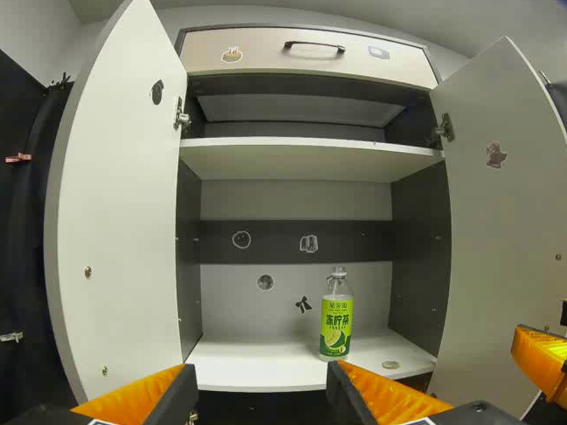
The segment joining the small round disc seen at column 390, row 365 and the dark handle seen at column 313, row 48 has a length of 71 cm.
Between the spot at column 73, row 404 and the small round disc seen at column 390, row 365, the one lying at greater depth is the spot at column 73, row 404.
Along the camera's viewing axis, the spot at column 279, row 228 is 68 cm out.
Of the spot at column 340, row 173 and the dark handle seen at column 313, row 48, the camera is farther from the spot at column 340, row 173.
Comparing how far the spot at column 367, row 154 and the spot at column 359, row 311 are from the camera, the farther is the spot at column 359, row 311.
